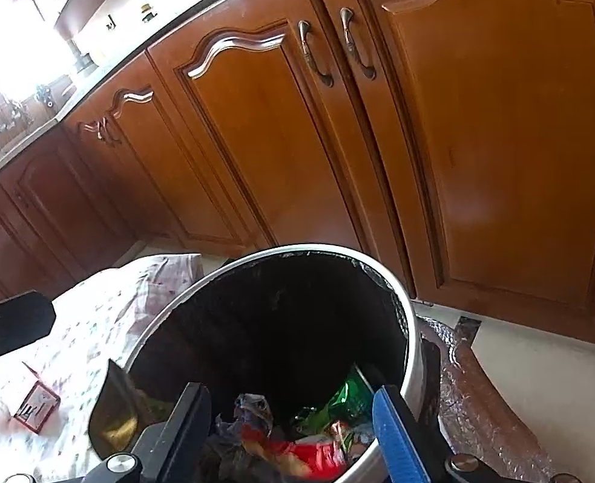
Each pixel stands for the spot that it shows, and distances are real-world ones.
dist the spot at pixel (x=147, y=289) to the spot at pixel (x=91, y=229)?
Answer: 1353 mm.
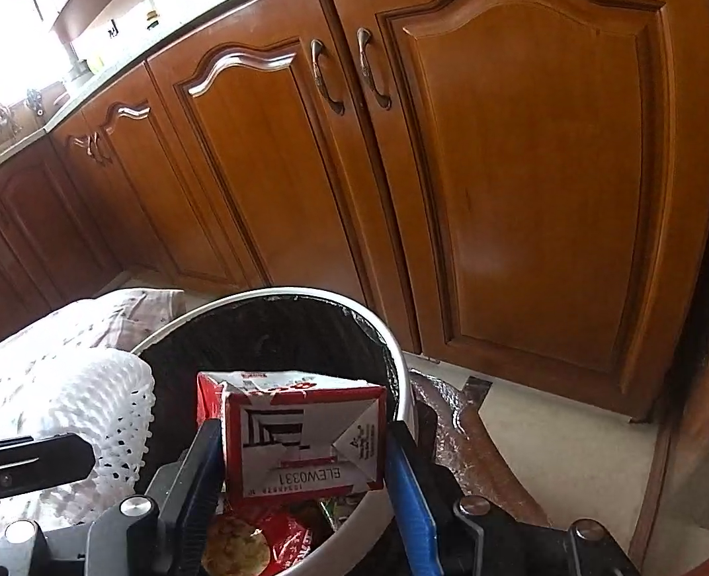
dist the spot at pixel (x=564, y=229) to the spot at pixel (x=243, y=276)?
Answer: 760 mm.
